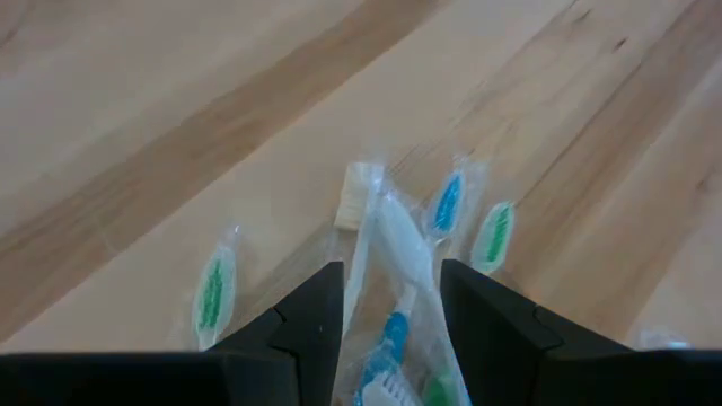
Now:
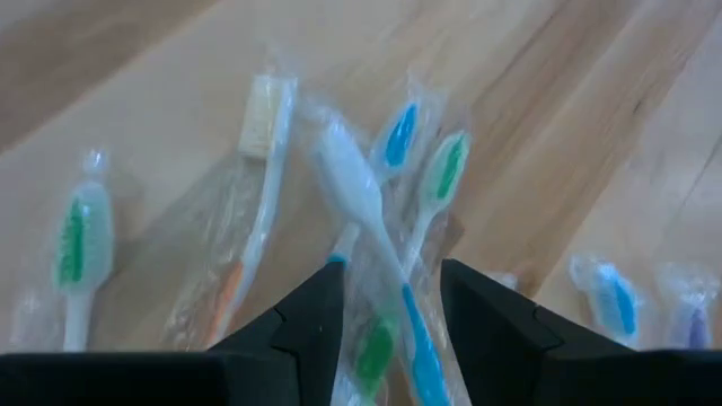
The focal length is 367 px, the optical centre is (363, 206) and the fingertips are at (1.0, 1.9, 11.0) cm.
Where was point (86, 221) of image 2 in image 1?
[222, 279]
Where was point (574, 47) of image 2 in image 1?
[630, 129]
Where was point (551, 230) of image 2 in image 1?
[616, 300]
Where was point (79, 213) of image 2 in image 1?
[218, 272]
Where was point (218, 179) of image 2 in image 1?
[317, 247]
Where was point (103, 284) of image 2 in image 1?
[225, 329]
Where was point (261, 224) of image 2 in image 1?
[352, 287]
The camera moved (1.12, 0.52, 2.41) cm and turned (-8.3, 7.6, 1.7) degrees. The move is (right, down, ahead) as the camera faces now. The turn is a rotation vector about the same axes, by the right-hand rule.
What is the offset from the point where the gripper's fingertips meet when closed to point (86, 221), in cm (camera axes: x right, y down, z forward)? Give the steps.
Same point in image 1: (222, 279)
Lens distortion: small
Without the rotation = (222, 279) rotated by (8.3, -7.6, -1.7) degrees = (168, 233)
Shift in x = 168 - 86 = 82 px
Pixels from centre = 168 - 363 = -195 px
Depth = (focal length * move right - pixels from centre * move ahead) / shift = (367 * 1.12 - (-195) * 2.41) / 82 = (411.04 - (-469.95)) / 82 = 880.99 / 82 = 10.7 cm
Right of the camera = (x - centre x) * depth / focal length = (86 - 363) * 10.7 / 367 = -8.1 cm
Down from the camera = (y - centre y) * depth / focal length = (221 - 206) * 10.7 / 367 = 0.4 cm
From the fingertips = (right, down, depth) - fingertips = (-8.1, 0.4, 10.7) - (1.0, 1.9, 11.0) = (-9.1, -1.5, -0.3) cm
Would closing now pinch that exact spot? no
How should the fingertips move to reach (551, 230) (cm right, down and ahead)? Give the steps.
Same point in image 1: (616, 300)
Lens distortion: small
Without the rotation = (616, 300) rotated by (8.3, -7.6, -1.7) degrees = (547, 234)
Shift in x = 547 - 551 = -4 px, too small to triangulate
Depth by eye ≈ 16.4 cm
Right of the camera = (x - centre x) * depth / focal length = (551 - 363) * 16.4 / 367 = 8.4 cm
Down from the camera = (y - centre y) * depth / focal length = (230 - 206) * 16.4 / 367 = 1.1 cm
From the fingertips = (right, down, depth) - fingertips = (8.4, 1.1, 16.4) - (1.0, 1.9, 11.0) = (7.4, -0.8, 5.4) cm
Would closing now pinch that exact spot? no
